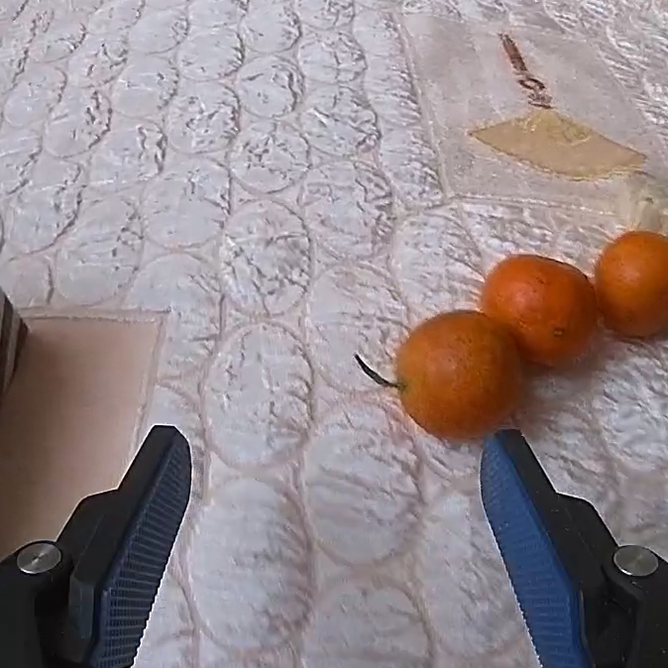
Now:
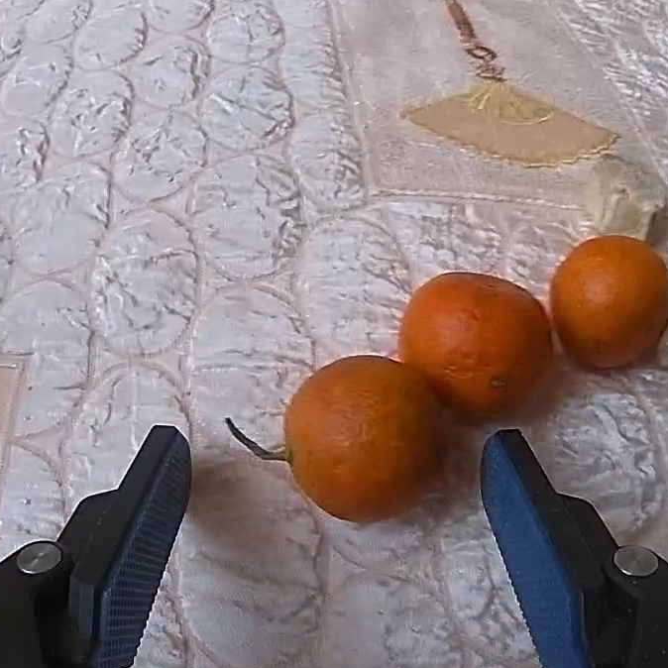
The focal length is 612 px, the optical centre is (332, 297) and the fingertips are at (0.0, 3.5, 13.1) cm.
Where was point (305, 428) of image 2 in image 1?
[418, 358]
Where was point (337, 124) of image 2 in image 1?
[416, 138]
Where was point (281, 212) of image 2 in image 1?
[377, 207]
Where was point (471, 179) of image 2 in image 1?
[527, 188]
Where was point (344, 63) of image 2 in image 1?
[418, 88]
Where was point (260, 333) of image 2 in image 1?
[364, 300]
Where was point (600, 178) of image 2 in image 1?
[630, 189]
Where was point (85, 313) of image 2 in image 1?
[216, 280]
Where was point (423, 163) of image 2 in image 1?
[488, 173]
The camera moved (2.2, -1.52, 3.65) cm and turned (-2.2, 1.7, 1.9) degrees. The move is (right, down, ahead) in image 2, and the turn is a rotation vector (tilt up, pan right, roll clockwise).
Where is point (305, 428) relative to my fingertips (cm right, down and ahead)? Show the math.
Match in image 1: (418, 358)
Lens distortion: small
Corrected for the turn = (418, 358) rotated by (2.2, -1.7, -1.9) degrees = (401, 332)
Parallax in x = 401 − 305 = 96 px
Pixels from centre = 401 − 332 = 69 px
Depth = (focal length × move right − pixels from centre × move ahead) ÷ parallax = (612 × 2.2 − 69 × 3.65) ÷ 96 = (1346.4 − 251.85) ÷ 96 = 1094.55 ÷ 96 = 11.4 cm
Right of the camera = (x − centre x) × depth ÷ focal length = (305 − 332) × 11.4 ÷ 612 = -0.5 cm
Down from the camera = (y − centre y) × depth ÷ focal length = (428 − 297) × 11.4 ÷ 612 = 2.4 cm
From the fingertips = (right, down, depth) − fingertips = (-0.5, 2.4, 11.4) − (0.0, 3.5, 13.1) = (-0.5, -1.1, -1.7) cm
Between the fingers? maybe
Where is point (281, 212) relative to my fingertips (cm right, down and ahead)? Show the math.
Match in image 1: (377, 207)
Lens distortion: small
Corrected for the turn = (377, 207) rotated by (2.2, -1.7, -1.9) degrees = (356, 182)
Parallax in x = 356 − 281 = 75 px
Pixels from centre = 356 − 332 = 24 px
Depth = (focal length × move right − pixels from centre × move ahead) ÷ parallax = (612 × 2.2 − 24 × 3.65) ÷ 75 = (1346.4 − 87.6) ÷ 75 = 1258.8 ÷ 75 = 16.8 cm
Right of the camera = (x − centre x) × depth ÷ focal length = (281 − 332) × 16.8 ÷ 612 = -1.4 cm
Down from the camera = (y − centre y) × depth ÷ focal length = (212 − 297) × 16.8 ÷ 612 = -2.3 cm
From the fingertips = (right, down, depth) − fingertips = (-1.4, -2.3, 16.8) − (0.0, 3.5, 13.1) = (-1.4, -5.8, 3.7) cm
Between the fingers? no
